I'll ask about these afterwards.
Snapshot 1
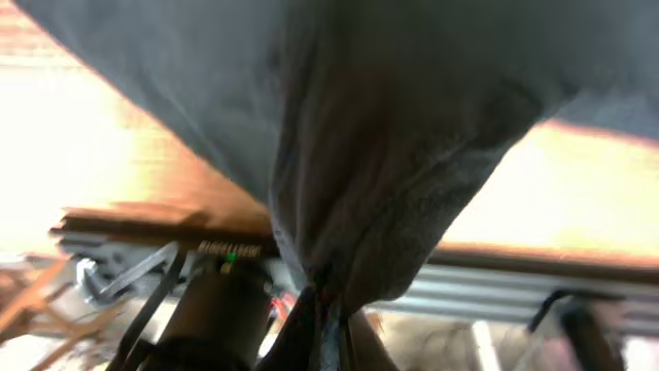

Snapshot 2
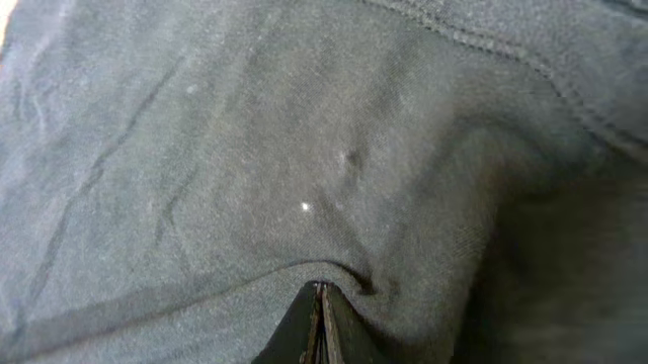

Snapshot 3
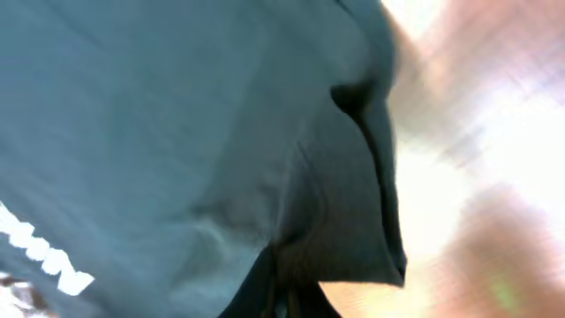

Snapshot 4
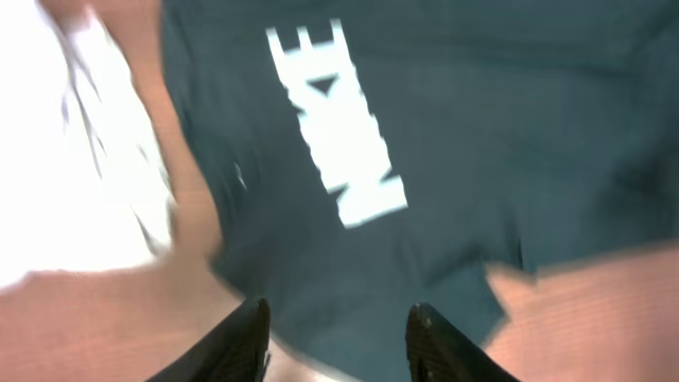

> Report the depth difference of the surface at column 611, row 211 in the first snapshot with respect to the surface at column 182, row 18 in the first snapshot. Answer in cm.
Roughly 3.6 cm.
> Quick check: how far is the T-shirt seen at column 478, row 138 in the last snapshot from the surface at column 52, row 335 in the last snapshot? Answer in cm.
It's about 54.7 cm.
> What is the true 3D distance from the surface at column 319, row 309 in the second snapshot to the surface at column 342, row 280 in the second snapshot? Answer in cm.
Close to 1.5 cm.
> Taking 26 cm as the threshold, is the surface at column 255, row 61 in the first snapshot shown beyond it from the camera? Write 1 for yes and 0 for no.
0
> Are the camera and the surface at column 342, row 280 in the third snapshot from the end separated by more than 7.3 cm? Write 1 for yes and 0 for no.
1
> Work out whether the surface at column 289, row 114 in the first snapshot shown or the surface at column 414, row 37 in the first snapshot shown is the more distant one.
It would be the surface at column 289, row 114 in the first snapshot shown.
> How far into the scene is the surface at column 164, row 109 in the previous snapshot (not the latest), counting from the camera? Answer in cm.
20.3 cm from the camera.
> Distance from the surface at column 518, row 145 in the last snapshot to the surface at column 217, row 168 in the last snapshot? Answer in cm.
Just about 36.6 cm.
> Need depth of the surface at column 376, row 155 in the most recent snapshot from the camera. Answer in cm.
It's roughly 41.0 cm from the lens.
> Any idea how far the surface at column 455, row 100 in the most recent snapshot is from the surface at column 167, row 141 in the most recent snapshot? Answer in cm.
Roughly 33.9 cm in a straight line.
